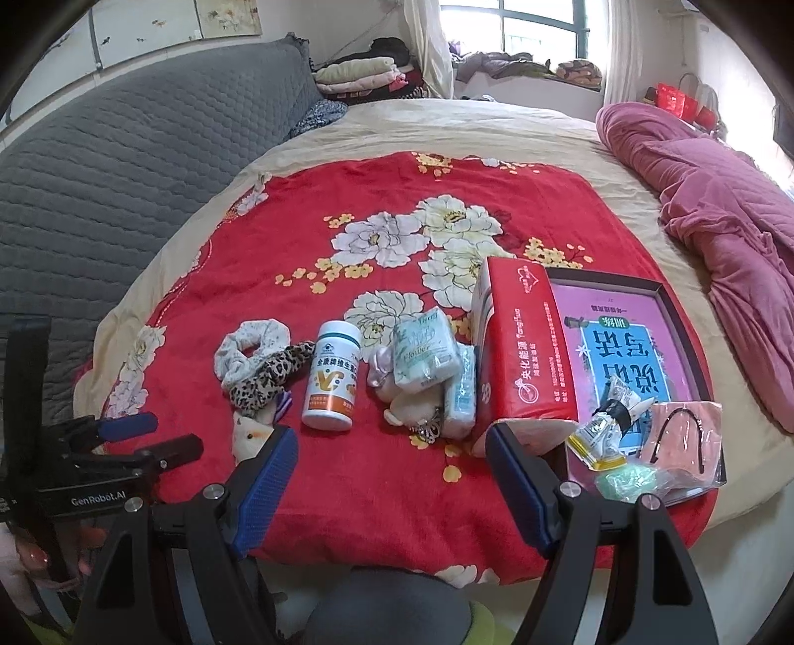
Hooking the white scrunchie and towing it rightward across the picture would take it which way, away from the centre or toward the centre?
toward the centre
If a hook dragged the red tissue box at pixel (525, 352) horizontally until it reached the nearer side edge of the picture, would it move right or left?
right
